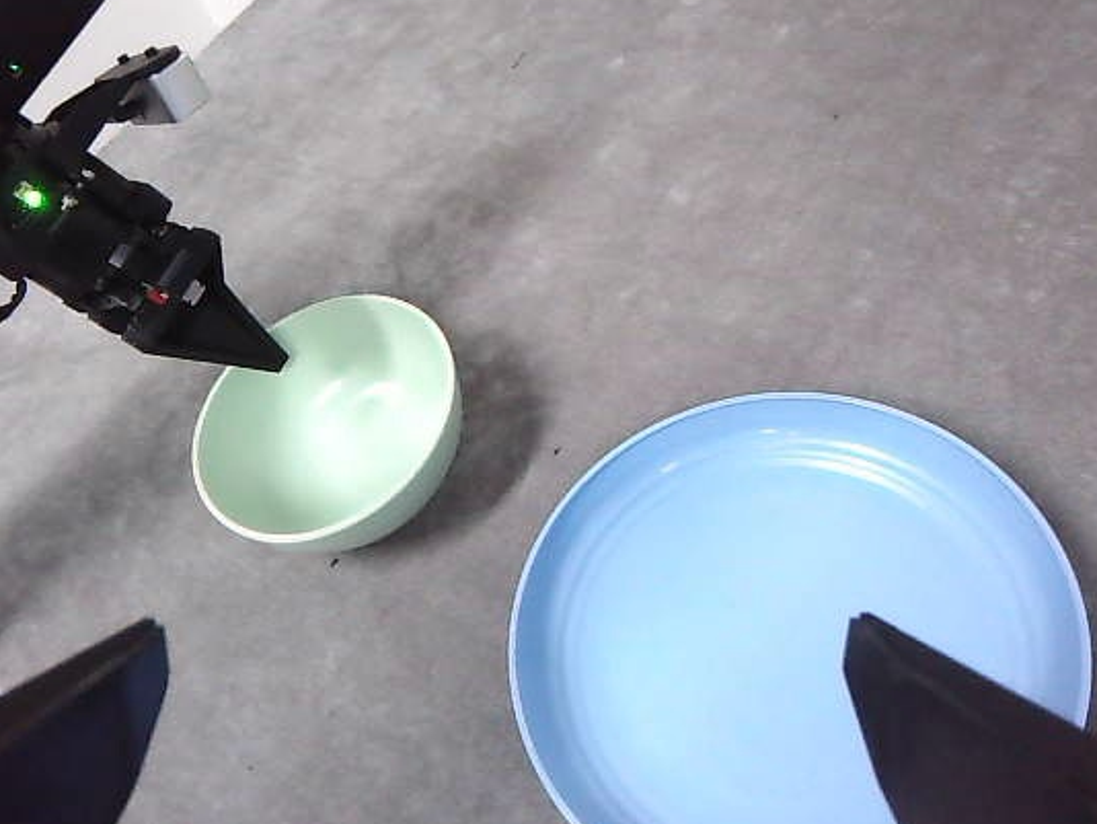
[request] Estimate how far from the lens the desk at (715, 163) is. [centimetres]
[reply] 51.5
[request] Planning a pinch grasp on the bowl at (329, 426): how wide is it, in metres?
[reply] 0.134
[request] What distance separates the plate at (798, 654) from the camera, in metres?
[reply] 0.347
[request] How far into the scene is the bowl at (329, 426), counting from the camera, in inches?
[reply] 19.3
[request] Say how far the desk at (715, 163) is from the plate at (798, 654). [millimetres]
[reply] 285
